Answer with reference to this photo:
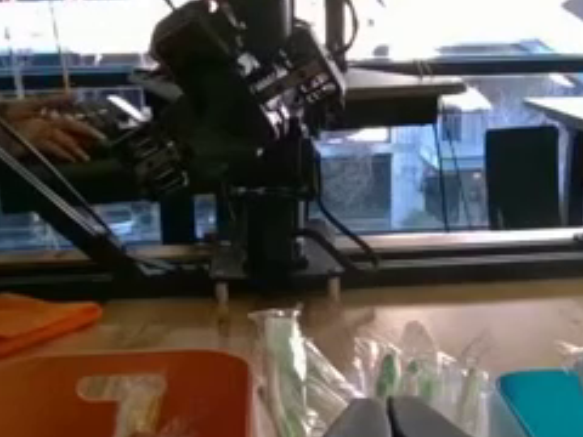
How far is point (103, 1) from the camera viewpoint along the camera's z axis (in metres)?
3.63

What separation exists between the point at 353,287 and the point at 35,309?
29.4 centimetres

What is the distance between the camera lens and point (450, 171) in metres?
3.85

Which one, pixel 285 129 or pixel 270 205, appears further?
pixel 270 205

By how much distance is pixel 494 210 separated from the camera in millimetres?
3716

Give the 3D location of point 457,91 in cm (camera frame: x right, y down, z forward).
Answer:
(27.2, -20.5, 129.4)

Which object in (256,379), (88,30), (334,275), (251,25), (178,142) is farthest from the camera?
(88,30)

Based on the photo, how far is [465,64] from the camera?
3.88m

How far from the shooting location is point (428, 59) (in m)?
3.88

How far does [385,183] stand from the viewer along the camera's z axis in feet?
12.64

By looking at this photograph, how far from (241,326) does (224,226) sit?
0.19m

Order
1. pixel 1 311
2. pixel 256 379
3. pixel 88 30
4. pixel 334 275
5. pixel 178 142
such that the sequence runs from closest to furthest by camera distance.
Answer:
pixel 256 379
pixel 178 142
pixel 1 311
pixel 334 275
pixel 88 30

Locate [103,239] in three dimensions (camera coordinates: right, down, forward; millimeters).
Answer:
(-177, 20, 754)

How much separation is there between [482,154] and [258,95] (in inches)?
131.71

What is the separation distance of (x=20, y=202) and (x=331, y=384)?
0.47 meters

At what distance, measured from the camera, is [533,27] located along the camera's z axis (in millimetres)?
3851

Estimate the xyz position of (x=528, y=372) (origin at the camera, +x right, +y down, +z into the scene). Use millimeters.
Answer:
(127, 82, 412)

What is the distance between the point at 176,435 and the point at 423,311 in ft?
1.11

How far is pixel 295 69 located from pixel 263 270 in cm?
24.6

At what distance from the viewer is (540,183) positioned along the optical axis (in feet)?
12.04

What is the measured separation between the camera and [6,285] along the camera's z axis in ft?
2.52

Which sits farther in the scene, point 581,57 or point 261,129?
point 581,57

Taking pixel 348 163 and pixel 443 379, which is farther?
pixel 348 163
